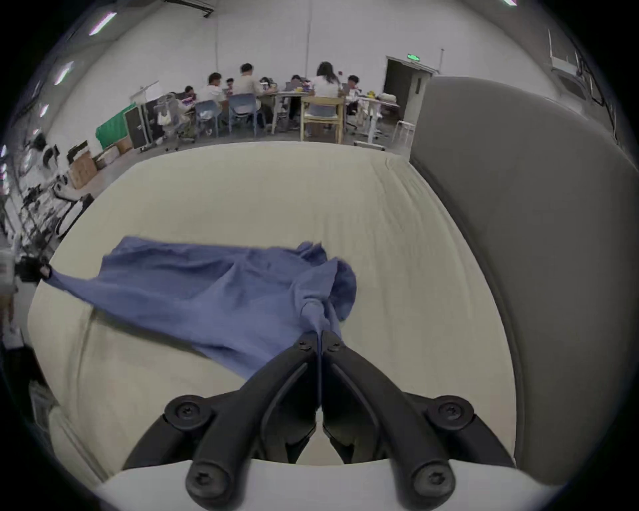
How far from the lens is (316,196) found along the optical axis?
0.551 m

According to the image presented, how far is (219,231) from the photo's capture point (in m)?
0.431

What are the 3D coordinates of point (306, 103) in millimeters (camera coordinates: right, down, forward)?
(-188, -2145, 2099)

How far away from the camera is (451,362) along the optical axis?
0.840 feet

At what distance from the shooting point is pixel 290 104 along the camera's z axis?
2984 mm

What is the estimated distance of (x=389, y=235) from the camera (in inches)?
18.02

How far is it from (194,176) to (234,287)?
62.3cm

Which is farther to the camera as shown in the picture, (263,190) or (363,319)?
(263,190)

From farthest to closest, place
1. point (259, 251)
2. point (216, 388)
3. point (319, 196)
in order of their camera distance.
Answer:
point (319, 196) → point (259, 251) → point (216, 388)

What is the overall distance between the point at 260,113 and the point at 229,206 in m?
3.031

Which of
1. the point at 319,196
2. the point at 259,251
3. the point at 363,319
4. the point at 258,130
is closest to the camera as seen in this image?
the point at 363,319

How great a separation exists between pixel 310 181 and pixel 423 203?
15.93 inches

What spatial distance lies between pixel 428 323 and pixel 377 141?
3.645 meters

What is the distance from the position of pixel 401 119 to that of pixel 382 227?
7.085 metres

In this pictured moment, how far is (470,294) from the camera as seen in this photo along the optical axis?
349 millimetres

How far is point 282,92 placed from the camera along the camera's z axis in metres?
2.309

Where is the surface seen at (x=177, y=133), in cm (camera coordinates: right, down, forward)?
(-273.1, -235.4, 245.0)

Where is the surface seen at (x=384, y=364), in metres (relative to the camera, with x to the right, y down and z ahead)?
(0.105, 0.175, 0.262)

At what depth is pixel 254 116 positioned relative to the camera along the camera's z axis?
223.7 cm

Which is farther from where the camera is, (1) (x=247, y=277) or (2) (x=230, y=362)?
(1) (x=247, y=277)

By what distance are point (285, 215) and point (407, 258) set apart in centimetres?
32.2

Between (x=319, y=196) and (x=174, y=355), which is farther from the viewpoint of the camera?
(x=319, y=196)

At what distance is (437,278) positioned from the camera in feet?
1.236
